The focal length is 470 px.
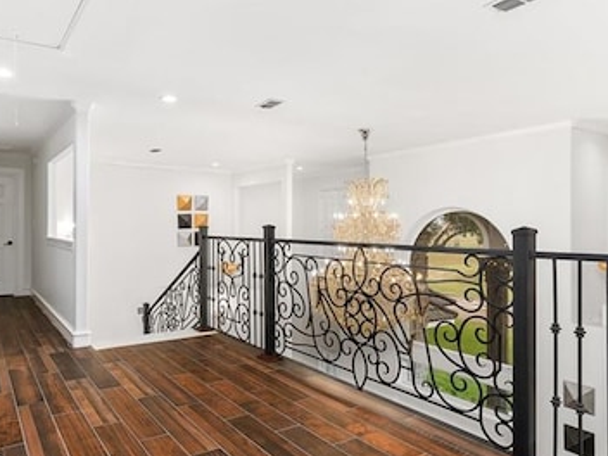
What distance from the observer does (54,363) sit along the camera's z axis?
3.76 metres

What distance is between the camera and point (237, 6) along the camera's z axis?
8.55ft

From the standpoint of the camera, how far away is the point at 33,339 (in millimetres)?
4588

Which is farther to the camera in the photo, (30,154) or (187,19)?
(30,154)

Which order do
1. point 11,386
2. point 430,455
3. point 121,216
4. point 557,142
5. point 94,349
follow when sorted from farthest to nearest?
point 121,216 → point 557,142 → point 94,349 → point 11,386 → point 430,455

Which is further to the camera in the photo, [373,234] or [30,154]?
[30,154]

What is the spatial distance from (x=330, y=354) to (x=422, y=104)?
588cm

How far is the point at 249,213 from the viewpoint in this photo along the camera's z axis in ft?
33.5

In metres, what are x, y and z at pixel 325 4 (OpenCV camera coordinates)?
(0.10, -1.24, 2.63)

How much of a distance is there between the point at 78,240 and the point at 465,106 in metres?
4.06

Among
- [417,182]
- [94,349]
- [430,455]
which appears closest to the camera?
[430,455]

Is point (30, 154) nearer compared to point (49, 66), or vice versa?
point (49, 66)

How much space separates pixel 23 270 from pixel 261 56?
6.48 meters

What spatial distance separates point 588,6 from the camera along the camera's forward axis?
2807mm

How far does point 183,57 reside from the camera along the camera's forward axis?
3.39m

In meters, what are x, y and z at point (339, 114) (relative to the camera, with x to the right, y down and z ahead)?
(0.35, -1.24, 5.26)

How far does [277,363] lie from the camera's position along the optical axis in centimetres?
387

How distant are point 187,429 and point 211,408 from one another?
306mm

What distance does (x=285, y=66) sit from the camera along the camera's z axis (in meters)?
3.64

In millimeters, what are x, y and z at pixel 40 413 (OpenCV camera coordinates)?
(-1649, 1157, 2761)

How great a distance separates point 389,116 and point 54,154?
4.10m

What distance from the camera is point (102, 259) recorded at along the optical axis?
8.36 m

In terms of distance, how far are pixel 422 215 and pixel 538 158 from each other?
66.4 inches
